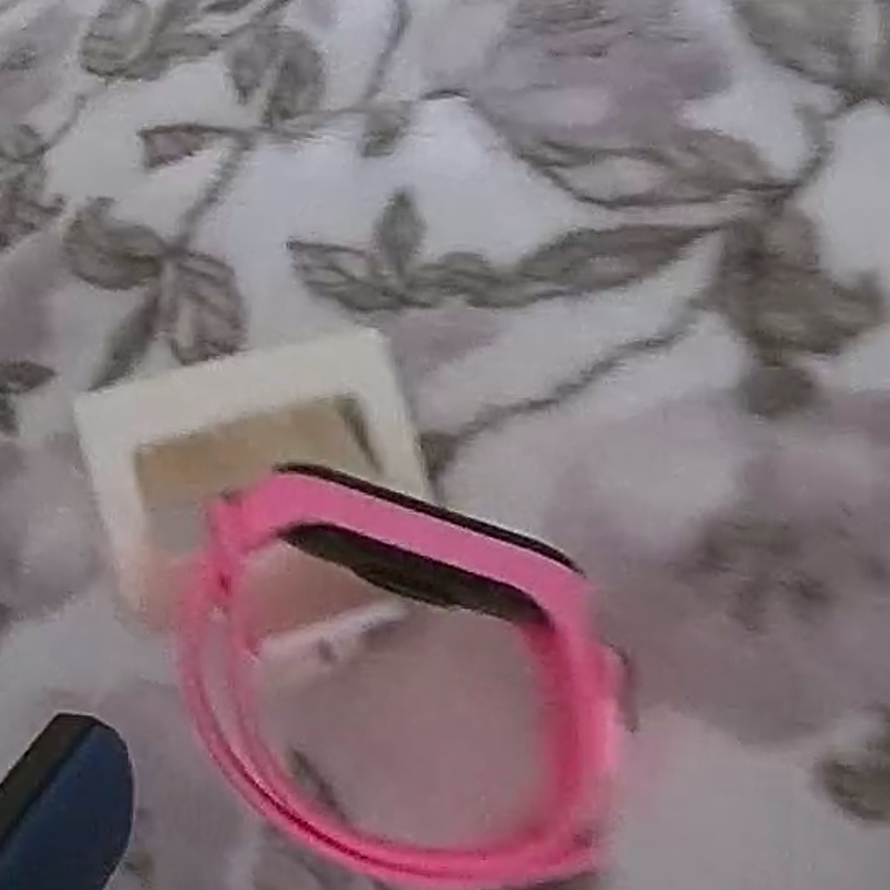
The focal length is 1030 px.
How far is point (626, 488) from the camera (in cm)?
15.8
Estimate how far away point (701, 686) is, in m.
0.141
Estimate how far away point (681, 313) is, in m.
0.169
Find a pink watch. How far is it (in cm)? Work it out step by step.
Pixel: (421, 554)
Edges: (178, 614), (615, 760)
Size in pixels = √((615 − 178)² + (760 − 614)²) = 461 px
Physical size ≈ 6.1 cm
Distance from the camera = focal length × physical size ÷ size in pixels = 1030 × 6.1 ÷ 461 = 13.6 cm
